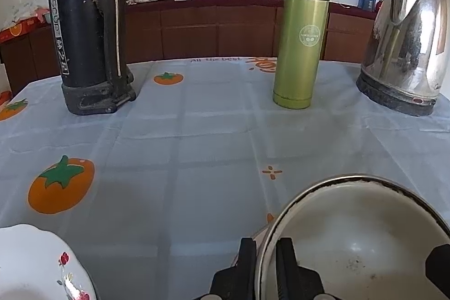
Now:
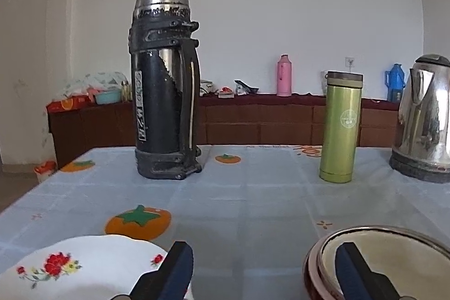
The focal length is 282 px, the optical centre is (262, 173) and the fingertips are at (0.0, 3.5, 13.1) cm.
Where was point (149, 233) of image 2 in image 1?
[70, 197]
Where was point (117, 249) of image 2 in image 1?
[27, 245]
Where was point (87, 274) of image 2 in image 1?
[6, 276]
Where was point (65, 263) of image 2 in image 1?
out of view
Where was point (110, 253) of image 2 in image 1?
[21, 250]
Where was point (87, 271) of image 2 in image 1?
[5, 272]
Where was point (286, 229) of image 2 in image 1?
[224, 180]
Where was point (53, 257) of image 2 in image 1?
out of view
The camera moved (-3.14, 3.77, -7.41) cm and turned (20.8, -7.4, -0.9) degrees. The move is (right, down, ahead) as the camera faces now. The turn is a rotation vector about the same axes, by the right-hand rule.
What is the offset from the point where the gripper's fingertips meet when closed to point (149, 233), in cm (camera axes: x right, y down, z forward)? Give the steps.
In image 1: (70, 197)
Lens distortion: large, but it mostly cancels out here
Corrected for the turn = (70, 197) rotated by (-20.8, 7.4, 0.9) degrees = (103, 299)
Parallax in y = 299 - 233 = 66 px
Pixels from centre = 299 - 173 = 126 px
Depth = (focal length × move down - pixels from centre × move ahead) / parallax = (282 × 3.77 - 126 × (-7.41)) / 66 = (1063.14 - (-933.66)) / 66 = 1996.8 / 66 = 30.3 cm
Right of the camera ≈ -13.0 cm
Down from the camera ≈ 6.8 cm
Offset = (right, down, depth) - fingertips = (-13.0, 6.8, 30.3) - (0.0, 3.5, 13.1) = (-13.0, 3.3, 17.2) cm
Would closing now pinch that exact spot? no
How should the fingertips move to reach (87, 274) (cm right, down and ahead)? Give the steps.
In image 1: (6, 276)
Lens distortion: too large to triangulate
Depth ≈ 20.7 cm
Right of the camera ≈ -15.8 cm
Down from the camera ≈ 9.1 cm
Offset = (right, down, depth) - fingertips = (-15.8, 9.1, 20.7) - (0.0, 3.5, 13.1) = (-15.8, 5.6, 7.6) cm
Would closing now pinch that exact spot? no
